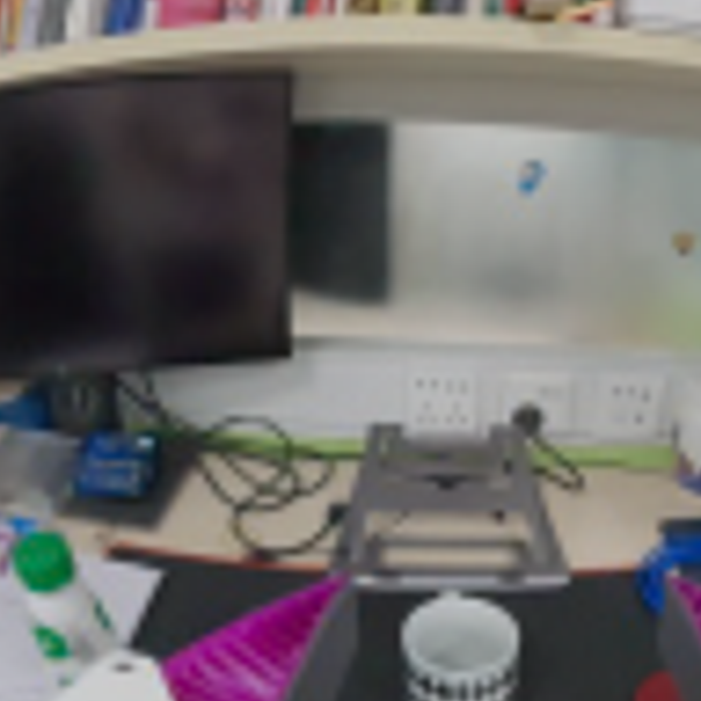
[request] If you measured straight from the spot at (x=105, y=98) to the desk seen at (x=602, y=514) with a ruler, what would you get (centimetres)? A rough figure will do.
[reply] Roughly 72 centimetres.
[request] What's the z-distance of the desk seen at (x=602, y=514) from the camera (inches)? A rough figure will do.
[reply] Roughly 27 inches.
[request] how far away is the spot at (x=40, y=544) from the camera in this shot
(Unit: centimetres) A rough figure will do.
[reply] Roughly 36 centimetres.
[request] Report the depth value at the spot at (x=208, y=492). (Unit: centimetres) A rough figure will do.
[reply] Roughly 77 centimetres.
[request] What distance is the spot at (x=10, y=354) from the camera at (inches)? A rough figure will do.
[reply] Roughly 27 inches.
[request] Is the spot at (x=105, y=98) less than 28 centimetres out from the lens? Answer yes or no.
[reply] No.
